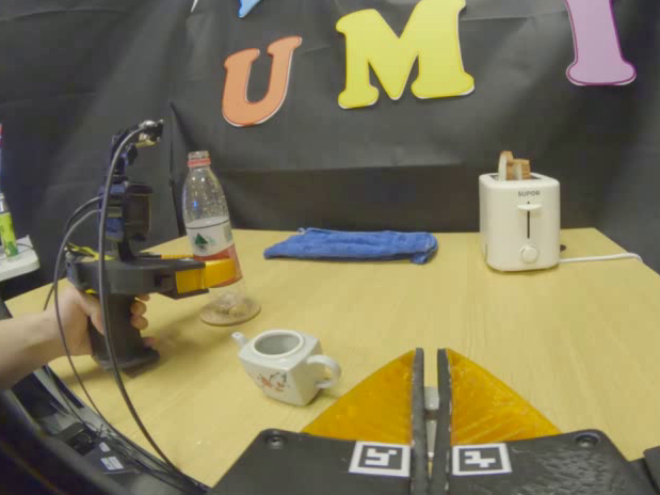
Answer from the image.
Nearer to camera: point x=583, y=254, or point x=257, y=110? Answer: Closer: point x=583, y=254
How far is point x=241, y=303 to point x=373, y=230? Answer: The distance is about 18.9 inches.
Where along the depth axis is point x=501, y=44, counting from the camera? Answer: I'd estimate 21.3 inches.
how far point x=257, y=110 from point x=659, y=124 Answer: Estimated: 42.5 inches.
Can you tell how far point x=373, y=230 is from the camera? Answer: Approximately 33.4 inches.
Depth estimate for point x=659, y=124, please. Answer: Maybe 15.3 inches.
